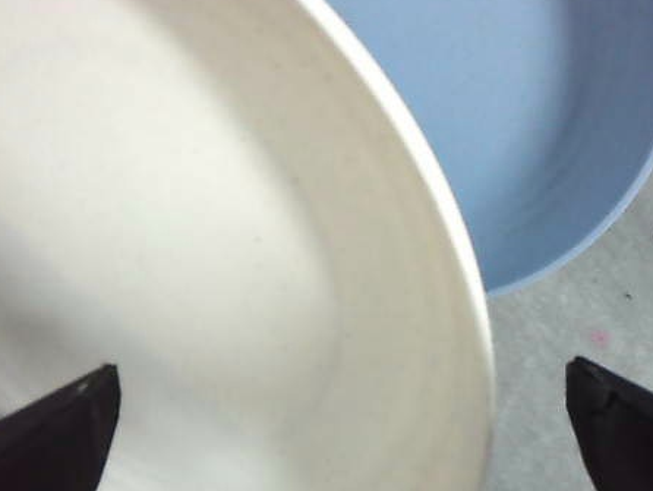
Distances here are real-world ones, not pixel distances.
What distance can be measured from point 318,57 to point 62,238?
100mm

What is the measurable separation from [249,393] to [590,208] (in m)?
0.130

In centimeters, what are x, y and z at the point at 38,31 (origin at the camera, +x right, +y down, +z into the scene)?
(-6.9, -5.1, 16.3)

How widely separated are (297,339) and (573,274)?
0.800 ft

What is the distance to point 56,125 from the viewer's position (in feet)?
0.563

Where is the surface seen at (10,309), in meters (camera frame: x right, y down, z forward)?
(-0.092, 0.019, 0.198)

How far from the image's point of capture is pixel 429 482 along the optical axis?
13.8cm

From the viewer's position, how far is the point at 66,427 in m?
0.108

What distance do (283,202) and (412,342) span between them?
44 millimetres

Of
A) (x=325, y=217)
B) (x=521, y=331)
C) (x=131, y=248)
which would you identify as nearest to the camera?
(x=325, y=217)

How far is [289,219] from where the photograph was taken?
0.153 metres

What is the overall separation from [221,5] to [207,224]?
0.055 metres

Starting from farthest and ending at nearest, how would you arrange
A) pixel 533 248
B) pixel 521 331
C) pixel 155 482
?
pixel 521 331 → pixel 533 248 → pixel 155 482

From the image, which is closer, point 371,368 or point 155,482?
point 371,368

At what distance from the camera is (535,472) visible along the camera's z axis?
30.4cm

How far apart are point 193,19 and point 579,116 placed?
0.472 ft

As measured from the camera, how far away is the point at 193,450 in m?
0.193

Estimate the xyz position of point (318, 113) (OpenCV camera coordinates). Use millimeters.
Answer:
(-2, -26, 130)

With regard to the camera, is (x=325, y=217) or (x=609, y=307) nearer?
(x=325, y=217)

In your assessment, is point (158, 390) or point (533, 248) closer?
point (158, 390)

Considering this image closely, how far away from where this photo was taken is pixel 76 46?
0.530 ft

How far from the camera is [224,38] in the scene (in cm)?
13.8

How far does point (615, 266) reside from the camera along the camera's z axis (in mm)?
376
